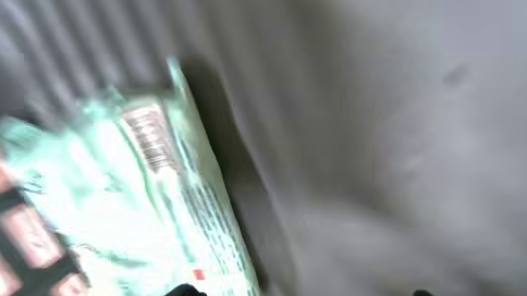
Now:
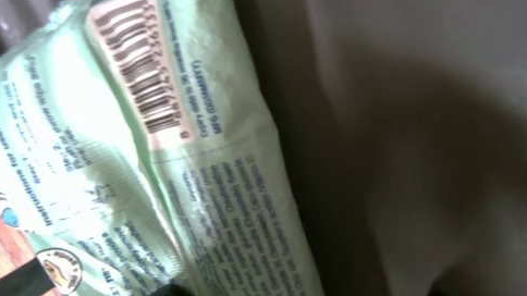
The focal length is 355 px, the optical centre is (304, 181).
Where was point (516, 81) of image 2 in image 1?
[342, 131]
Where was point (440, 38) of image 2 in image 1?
[302, 110]
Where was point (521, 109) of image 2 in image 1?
[346, 145]
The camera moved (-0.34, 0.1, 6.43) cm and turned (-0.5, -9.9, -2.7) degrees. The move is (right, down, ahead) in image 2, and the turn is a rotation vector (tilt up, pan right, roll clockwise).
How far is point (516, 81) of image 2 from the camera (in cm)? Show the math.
Same point in image 1: (342, 131)
Lens distortion: small
With the camera's turn undone = (342, 131) rotated by (0.5, 9.9, 2.7) degrees = (408, 129)
Shift in x = 408 - 516 = -108 px
Pixels from centre = 408 - 304 = 104 px
Depth = (focal length · move right - pixels from centre · move ahead) / shift = (355 · (-0.34) - 104 · 6.43) / (-108) = (-120.7 - 668.72) / (-108) = -789.42 / (-108) = 7.3 cm
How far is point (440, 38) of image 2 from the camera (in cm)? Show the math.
Same point in image 1: (302, 110)
Lens distortion: small
With the camera's turn undone = (302, 110) rotated by (0.5, 9.9, 2.7) degrees = (367, 107)
Shift in x = 367 - 440 = -73 px
Pixels from centre = 367 - 304 = 63 px
Depth = (focal length · move right - pixels from centre · move ahead) / shift = (355 · (-0.34) - 63 · 6.43) / (-73) = (-120.7 - 405.09) / (-73) = -525.79 / (-73) = 7.2 cm
